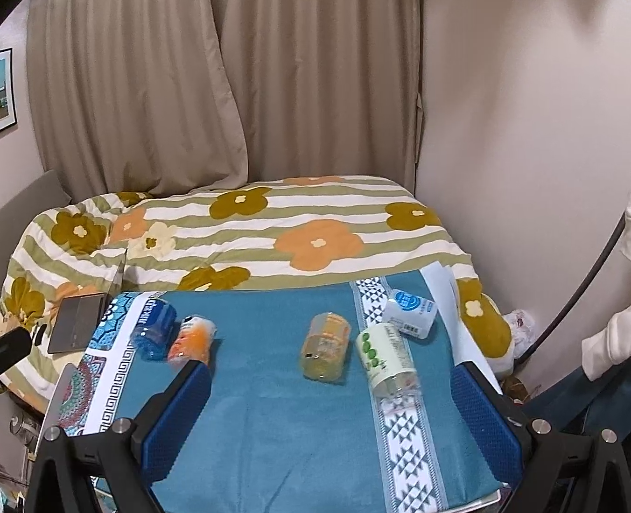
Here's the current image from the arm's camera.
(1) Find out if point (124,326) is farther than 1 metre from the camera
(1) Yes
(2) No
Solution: (2) No
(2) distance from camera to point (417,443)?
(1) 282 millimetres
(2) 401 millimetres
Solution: (1) 282 millimetres
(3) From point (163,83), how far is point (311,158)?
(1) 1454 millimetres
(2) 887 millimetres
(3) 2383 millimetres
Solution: (2) 887 millimetres
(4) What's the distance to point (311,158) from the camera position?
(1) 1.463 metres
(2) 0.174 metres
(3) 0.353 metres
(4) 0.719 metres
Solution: (1) 1.463 metres
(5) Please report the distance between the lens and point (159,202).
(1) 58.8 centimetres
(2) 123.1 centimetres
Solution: (2) 123.1 centimetres
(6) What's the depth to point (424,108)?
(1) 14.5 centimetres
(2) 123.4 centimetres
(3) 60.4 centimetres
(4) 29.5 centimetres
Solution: (2) 123.4 centimetres
